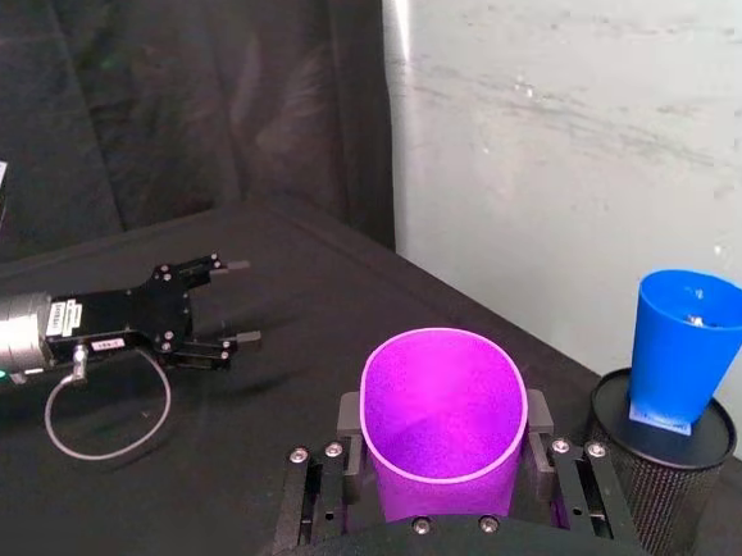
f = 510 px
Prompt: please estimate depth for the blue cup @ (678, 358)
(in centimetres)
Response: 28.3

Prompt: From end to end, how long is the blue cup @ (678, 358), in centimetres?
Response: 9.3

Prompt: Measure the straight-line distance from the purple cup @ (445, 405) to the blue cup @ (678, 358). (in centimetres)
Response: 17.9

